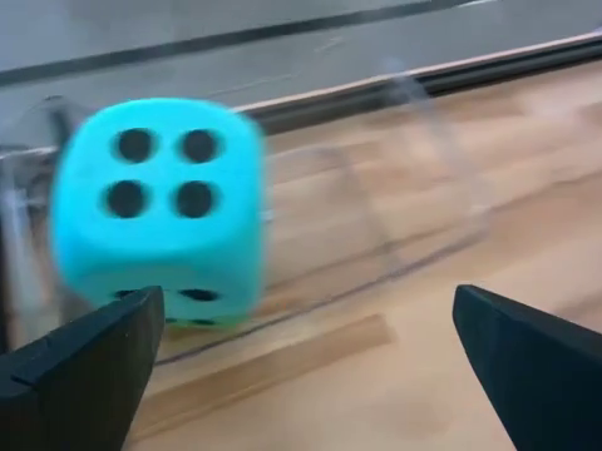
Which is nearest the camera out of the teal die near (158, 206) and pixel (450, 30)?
teal die near (158, 206)
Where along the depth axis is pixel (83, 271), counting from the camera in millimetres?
157
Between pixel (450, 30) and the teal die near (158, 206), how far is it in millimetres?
2024
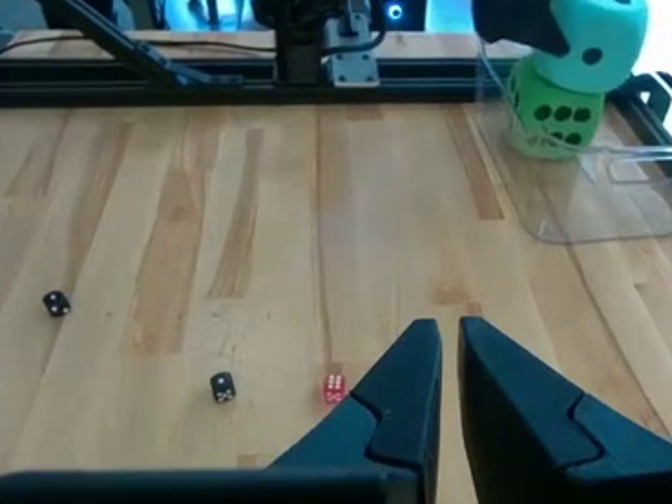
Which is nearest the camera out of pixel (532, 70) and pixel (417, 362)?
pixel (417, 362)
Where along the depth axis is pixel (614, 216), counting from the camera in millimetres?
489
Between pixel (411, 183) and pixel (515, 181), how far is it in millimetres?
100
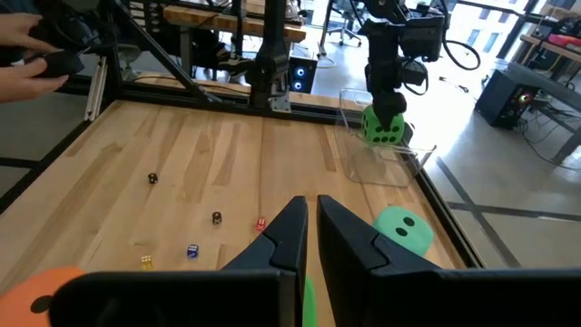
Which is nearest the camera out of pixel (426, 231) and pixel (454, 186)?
pixel (426, 231)
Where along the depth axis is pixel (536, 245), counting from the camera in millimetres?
1778
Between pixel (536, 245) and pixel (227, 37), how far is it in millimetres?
2377
